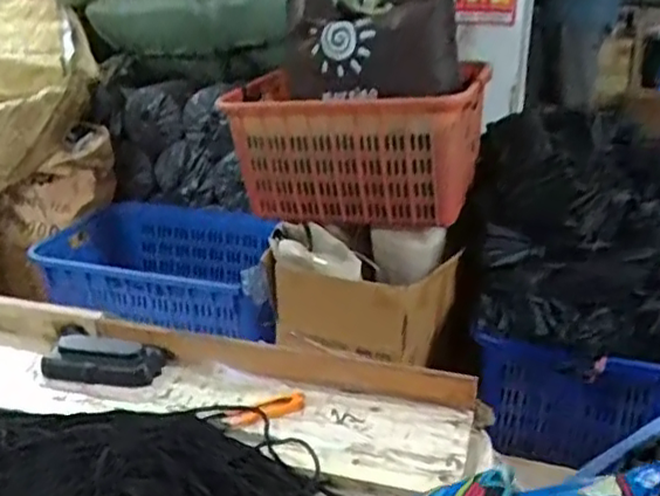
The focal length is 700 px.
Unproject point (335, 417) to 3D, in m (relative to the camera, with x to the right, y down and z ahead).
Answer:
(0.004, 0.144, 0.592)

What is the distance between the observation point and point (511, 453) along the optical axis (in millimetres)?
1580

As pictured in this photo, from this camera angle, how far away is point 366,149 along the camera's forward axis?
4.643 ft

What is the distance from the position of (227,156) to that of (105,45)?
53.4 centimetres

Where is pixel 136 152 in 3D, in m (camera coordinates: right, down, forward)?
(-0.571, -0.281, 2.049)

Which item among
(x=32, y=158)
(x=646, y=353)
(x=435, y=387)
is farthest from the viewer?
(x=32, y=158)

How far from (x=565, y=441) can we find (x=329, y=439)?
3.698 ft

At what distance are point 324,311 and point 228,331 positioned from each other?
1.052 ft

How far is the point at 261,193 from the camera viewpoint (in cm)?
157.5

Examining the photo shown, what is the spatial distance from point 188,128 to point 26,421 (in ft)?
4.741

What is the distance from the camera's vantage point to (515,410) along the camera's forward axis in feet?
5.070

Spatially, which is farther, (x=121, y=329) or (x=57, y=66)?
(x=57, y=66)

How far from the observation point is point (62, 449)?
1.727ft

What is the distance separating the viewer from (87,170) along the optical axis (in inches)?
75.74

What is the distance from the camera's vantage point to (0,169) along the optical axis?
182.1 centimetres

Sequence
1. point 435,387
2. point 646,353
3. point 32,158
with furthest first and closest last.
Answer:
1. point 32,158
2. point 646,353
3. point 435,387

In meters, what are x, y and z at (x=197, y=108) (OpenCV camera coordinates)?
(-0.361, -0.380, 1.889)

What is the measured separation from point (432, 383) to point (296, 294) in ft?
2.929

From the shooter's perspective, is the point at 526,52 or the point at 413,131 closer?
the point at 413,131

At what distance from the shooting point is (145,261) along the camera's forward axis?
6.858 feet

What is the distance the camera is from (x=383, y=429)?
57.8cm

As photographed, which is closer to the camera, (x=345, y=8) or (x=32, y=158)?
(x=345, y=8)

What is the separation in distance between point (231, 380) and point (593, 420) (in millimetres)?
1096
